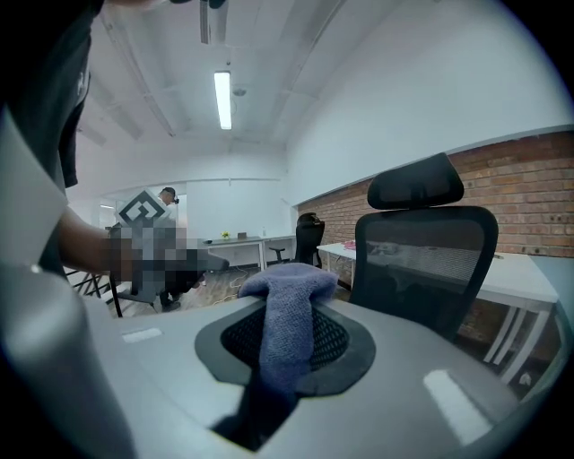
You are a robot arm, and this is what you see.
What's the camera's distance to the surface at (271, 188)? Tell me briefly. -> It's roughly 3.10 metres from the lens.
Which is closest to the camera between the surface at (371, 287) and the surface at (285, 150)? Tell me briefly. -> Pretty sure it's the surface at (371, 287).
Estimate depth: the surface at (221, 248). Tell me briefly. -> About 2.85 metres.
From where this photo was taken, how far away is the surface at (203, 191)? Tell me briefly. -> Roughly 2.64 metres from the viewpoint.
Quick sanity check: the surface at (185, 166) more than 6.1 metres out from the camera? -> No
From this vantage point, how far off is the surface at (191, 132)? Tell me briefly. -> Around 2.34 metres.
